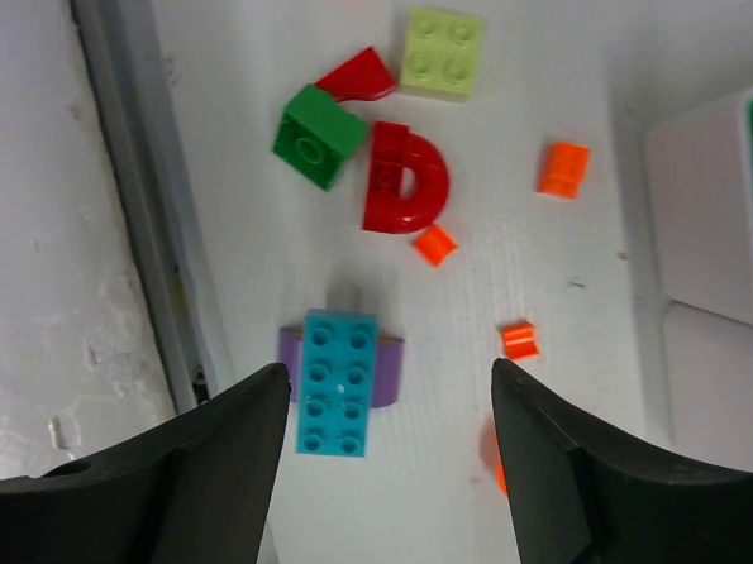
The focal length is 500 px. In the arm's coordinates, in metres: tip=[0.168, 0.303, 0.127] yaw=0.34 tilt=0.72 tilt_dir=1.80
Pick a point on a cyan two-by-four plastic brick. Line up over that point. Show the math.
Cyan two-by-four plastic brick: pixel (338, 357)
Spot straight below the gripper: (380, 325)
Error right in the image ≈ -0.018 m
Error up in the image ≈ -0.013 m
Image right, in the arm's axes = (cos(yaw), sin(yaw)) = (cos(0.34), sin(0.34)) = (0.943, 0.333)
Image up, in the arm's axes = (-sin(yaw), cos(yaw)) = (-0.333, 0.943)
Move = error right × image right + error up × image up = -0.018 × (0.943, 0.333) + (-0.013) × (-0.333, 0.943) = (-0.013, -0.018) m
Goal = tip + move = (0.168, 0.303) + (-0.013, -0.018) = (0.155, 0.285) m
Distance to move = √((-0.013)² + (-0.018)²) = 0.022 m
Lined up already (within 0.02 m)? 0.022 ≥ 0.02, so no
